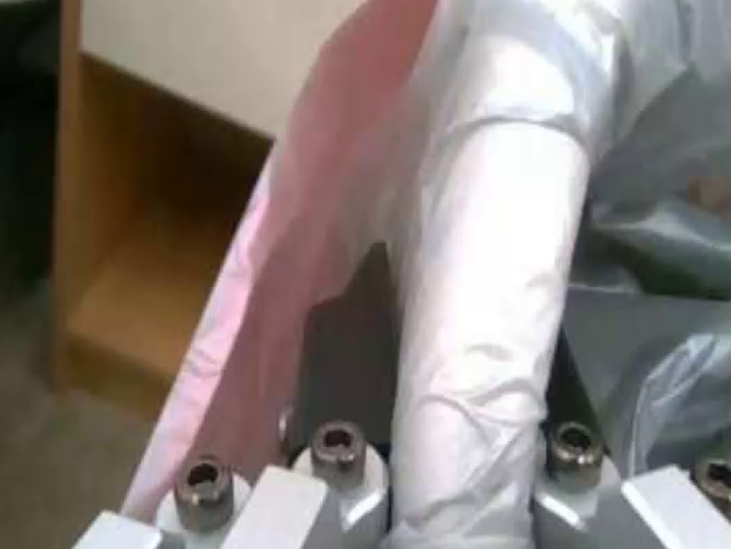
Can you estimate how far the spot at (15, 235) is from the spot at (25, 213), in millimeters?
29 millimeters.
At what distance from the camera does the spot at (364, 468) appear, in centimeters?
10.1 centimeters.
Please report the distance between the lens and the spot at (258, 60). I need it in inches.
17.8 inches.
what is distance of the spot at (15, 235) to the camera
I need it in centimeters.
71.0 centimeters.
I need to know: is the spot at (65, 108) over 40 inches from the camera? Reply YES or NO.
NO.
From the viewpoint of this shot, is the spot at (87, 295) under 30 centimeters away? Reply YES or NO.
NO.
